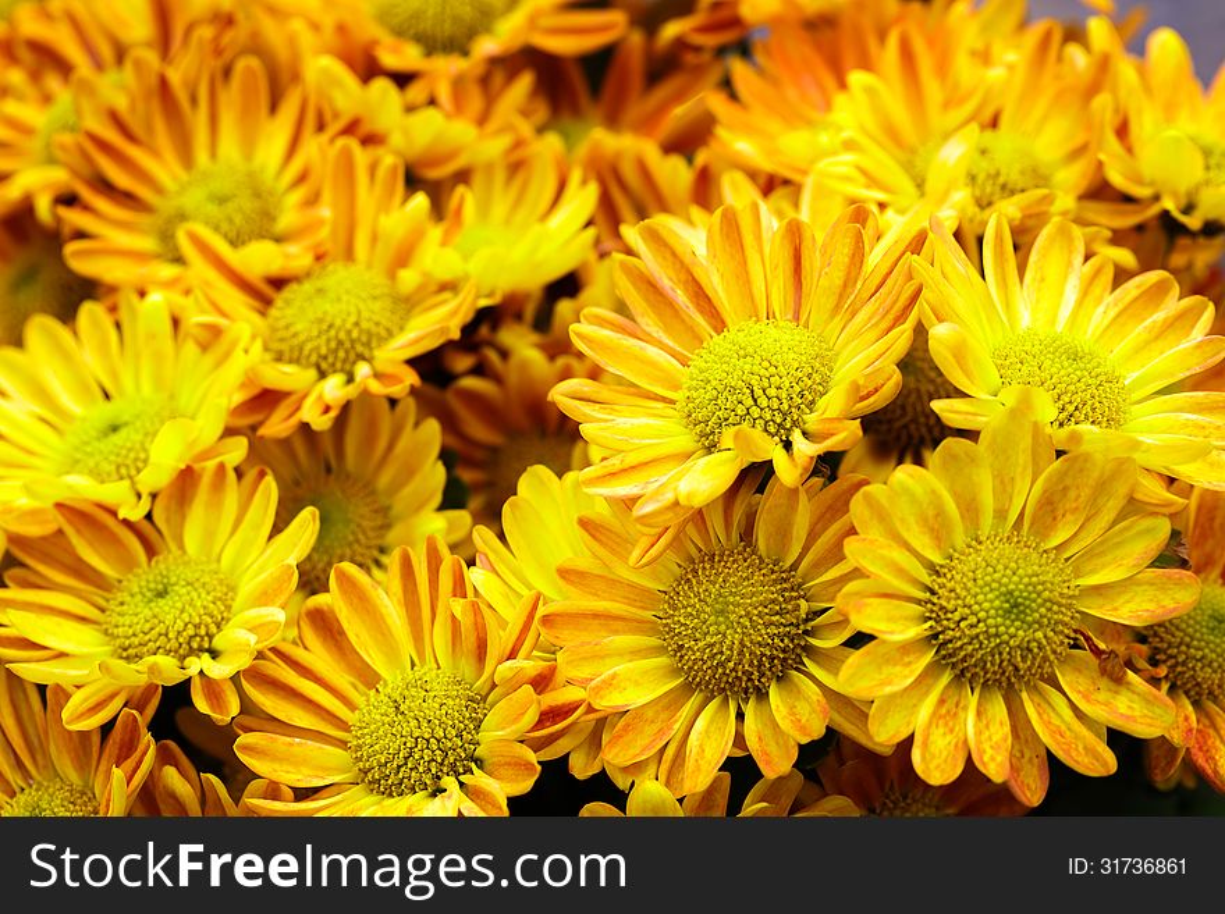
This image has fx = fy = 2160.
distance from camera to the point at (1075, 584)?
0.275 metres.

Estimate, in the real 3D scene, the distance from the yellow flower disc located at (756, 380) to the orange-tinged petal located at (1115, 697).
0.062 metres.

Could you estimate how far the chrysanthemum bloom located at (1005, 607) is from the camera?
0.273 metres.

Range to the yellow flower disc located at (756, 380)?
0.288 metres.

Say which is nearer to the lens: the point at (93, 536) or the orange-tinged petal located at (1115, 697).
The orange-tinged petal located at (1115, 697).

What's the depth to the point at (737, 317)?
0.301 metres.

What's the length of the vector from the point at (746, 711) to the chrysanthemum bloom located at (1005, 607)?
0.036 metres.

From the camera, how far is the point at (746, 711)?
0.282 metres.

